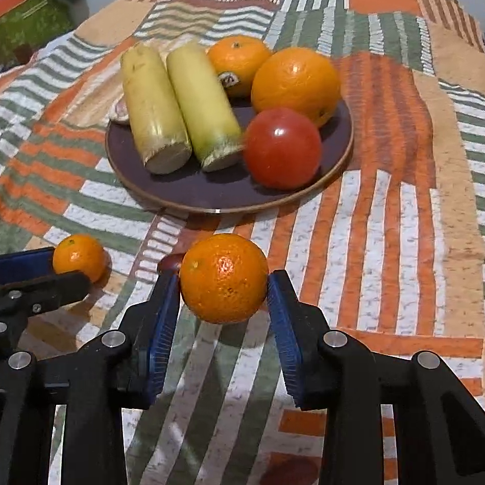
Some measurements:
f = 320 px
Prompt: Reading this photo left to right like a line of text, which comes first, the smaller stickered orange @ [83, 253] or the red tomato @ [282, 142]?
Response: The smaller stickered orange

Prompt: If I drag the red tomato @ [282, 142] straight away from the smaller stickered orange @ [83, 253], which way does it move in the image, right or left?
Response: Right

